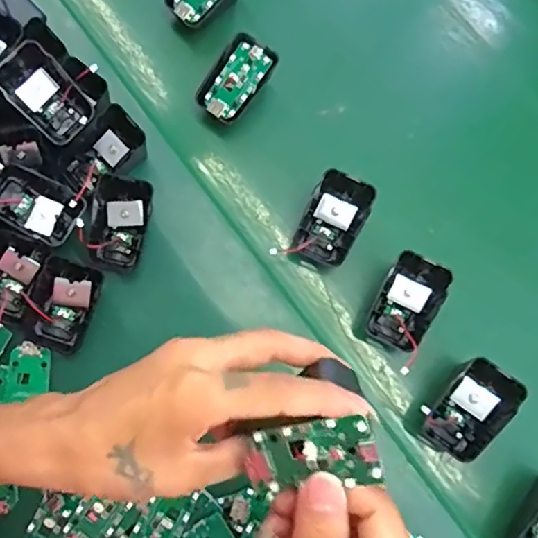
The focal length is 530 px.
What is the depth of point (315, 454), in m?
0.245
